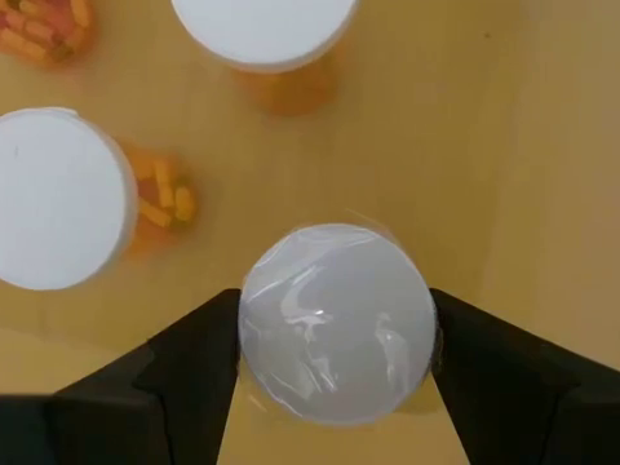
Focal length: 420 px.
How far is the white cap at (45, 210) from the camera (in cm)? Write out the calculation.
Actual span ≈ 4.4 cm
Opposite edges: (45, 109), (45, 289)
Span in pixels = 289 - 109 = 180 px
Distance from the camera = focal length · actual span / span in pixels = 420 · 4.4 / 180 = 10.3 cm
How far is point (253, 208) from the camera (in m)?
0.166
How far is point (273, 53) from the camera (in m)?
0.095
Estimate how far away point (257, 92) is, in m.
0.161
